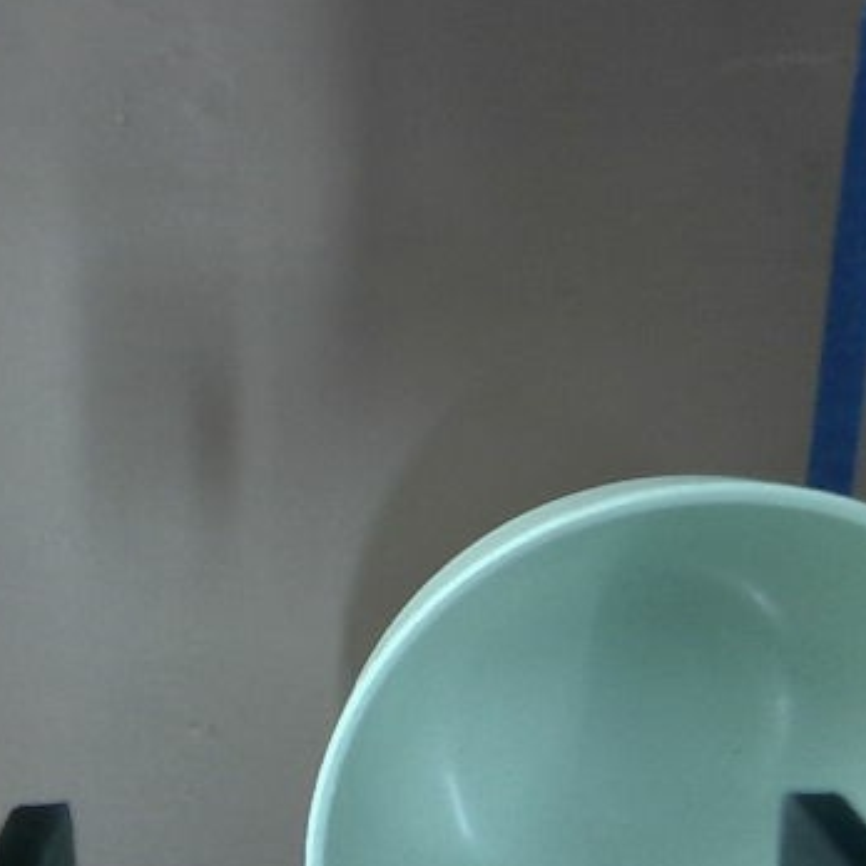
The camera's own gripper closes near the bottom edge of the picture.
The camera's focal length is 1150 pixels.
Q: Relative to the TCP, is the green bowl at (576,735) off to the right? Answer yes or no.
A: yes
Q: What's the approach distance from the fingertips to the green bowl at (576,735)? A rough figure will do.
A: Approx. 8 cm.
